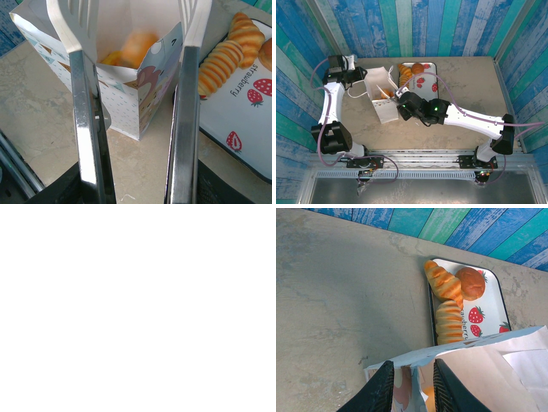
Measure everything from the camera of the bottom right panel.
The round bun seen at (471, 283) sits 43.7 cm from the camera.
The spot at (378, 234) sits 43.0 cm from the camera.
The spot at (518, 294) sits 58.7 cm from the camera.
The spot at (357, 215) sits 41.6 cm from the camera.
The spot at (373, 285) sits 37.8 cm from the camera.
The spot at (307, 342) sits 29.1 cm from the camera.
